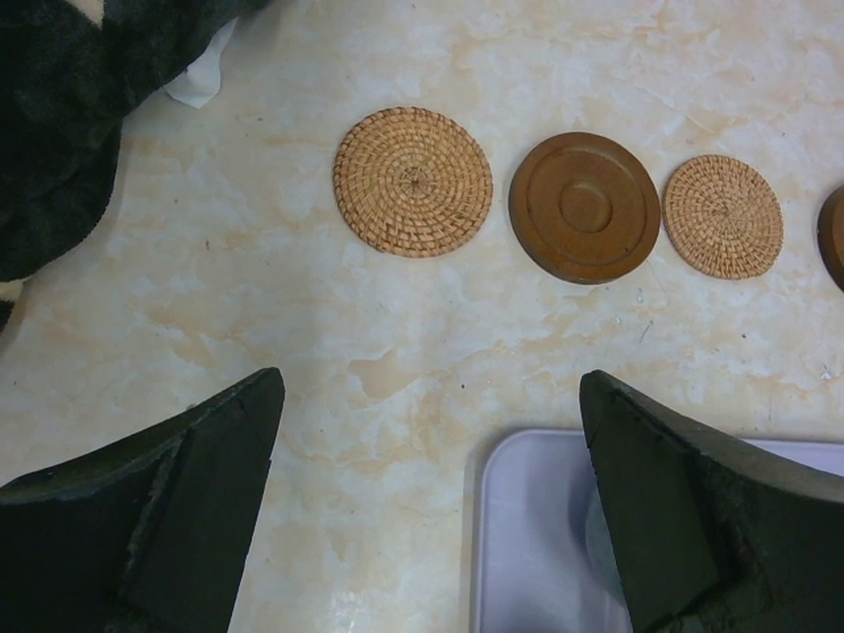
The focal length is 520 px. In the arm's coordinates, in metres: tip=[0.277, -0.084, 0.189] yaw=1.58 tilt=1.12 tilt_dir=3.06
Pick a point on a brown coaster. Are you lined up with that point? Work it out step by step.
Brown coaster: at (412, 172)
Where the gripper would land if lowered vertically: (386, 416)
Offset right in the picture: about 0.012 m
Offset up in the picture: about 0.160 m
Picture right, in the arm's axes = (cos(yaw), sin(yaw)) = (cos(1.58), sin(1.58)) = (-0.009, 1.000)
Picture up, in the arm's axes = (-sin(yaw), cos(yaw)) = (-1.000, -0.009)
Move = offset right * picture right + offset up * picture up = 0.012 * (-0.009, 1.000) + 0.160 * (-1.000, -0.009) = (-0.160, 0.011) m
Target = tip + move = (0.277, -0.084) + (-0.160, 0.011) = (0.117, -0.073) m
Distance to move = sqrt((-0.160)^2 + 0.011^2) = 0.160 m
Lined up (within 0.02 m)? 0.160 >= 0.02, so no
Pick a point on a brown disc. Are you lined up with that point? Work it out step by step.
Brown disc: at (584, 201)
Where the gripper would land if lowered vertically: (386, 416)
Offset right in the picture: about 0.134 m
Offset up in the picture: about 0.148 m
Picture right, in the arm's axes = (cos(yaw), sin(yaw)) = (cos(1.58), sin(1.58)) = (-0.009, 1.000)
Picture up, in the arm's axes = (-sin(yaw), cos(yaw)) = (-1.000, -0.009)
Move = offset right * picture right + offset up * picture up = 0.134 * (-0.009, 1.000) + 0.148 * (-1.000, -0.009) = (-0.149, 0.133) m
Target = tip + move = (0.277, -0.084) + (-0.149, 0.133) = (0.128, 0.049) m
Distance to move = sqrt((-0.149)^2 + 0.133^2) = 0.200 m
Lined up (within 0.02 m)? 0.200 >= 0.02, so no
